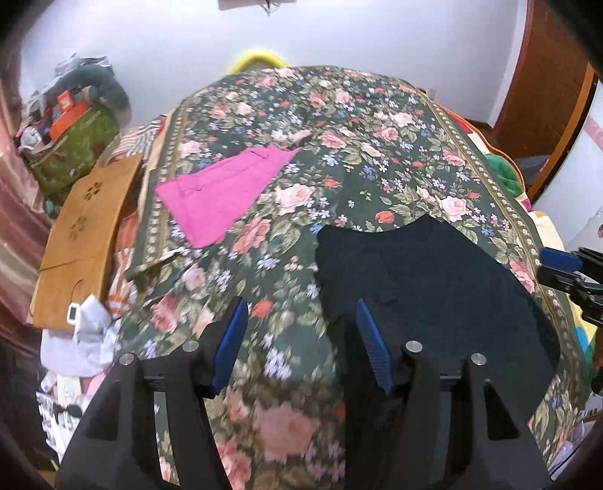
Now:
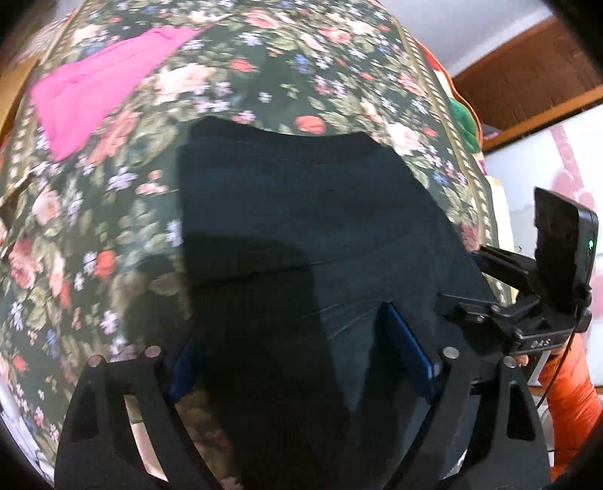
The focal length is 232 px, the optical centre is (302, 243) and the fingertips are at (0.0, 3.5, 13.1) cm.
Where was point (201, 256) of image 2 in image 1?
[335, 302]
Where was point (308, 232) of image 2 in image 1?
[402, 285]
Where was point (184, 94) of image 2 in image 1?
[300, 207]
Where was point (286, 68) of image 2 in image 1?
[360, 178]
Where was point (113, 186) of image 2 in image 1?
[262, 266]
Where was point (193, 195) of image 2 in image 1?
[329, 270]
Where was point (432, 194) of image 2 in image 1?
[481, 246]
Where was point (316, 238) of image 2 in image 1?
[407, 288]
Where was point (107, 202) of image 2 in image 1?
[260, 275]
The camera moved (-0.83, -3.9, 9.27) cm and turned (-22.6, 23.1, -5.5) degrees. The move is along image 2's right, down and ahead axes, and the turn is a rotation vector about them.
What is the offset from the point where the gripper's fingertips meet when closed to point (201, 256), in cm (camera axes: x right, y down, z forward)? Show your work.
Match in image 1: (335, 302)
Lens distortion: small
Corrected for the turn = (335, 302) rotated by (22.6, -23.1, 5.5) degrees = (238, 206)
Disparity in y = 206 - 256 = -50 px
Pixels from centre = 206 - 243 = -37 px
Depth = (focal length * move down - pixels from centre * move ahead) / disparity = (232 * (-3.9) - (-37) * 9.27) / (-50) = (-904.8 - (-342.99)) / (-50) = -561.81 / (-50) = 11.2 cm
Right of the camera ~ -5.2 cm
Down from the camera ~ 0.7 cm
Offset = (right, down, depth) - fingertips = (-5.2, 0.7, 11.2) - (0.0, 3.5, 13.1) = (-5.2, -2.8, -1.9) cm
Would closing now pinch that exact spot? no
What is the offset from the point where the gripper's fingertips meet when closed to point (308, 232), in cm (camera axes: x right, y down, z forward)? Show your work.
Match in image 1: (402, 285)
Lens distortion: too large to triangulate
Depth ~ 12.9 cm
Right of the camera = (x - centre x) * depth / focal length = (308 - 302) * 12.9 / 232 = 0.3 cm
Down from the camera = (y - centre y) * depth / focal length = (232 - 243) * 12.9 / 232 = -0.6 cm
Offset = (right, down, depth) - fingertips = (0.3, -0.6, 12.9) - (0.0, 3.5, 13.1) = (0.3, -4.1, -0.2) cm
Would closing now pinch that exact spot? no
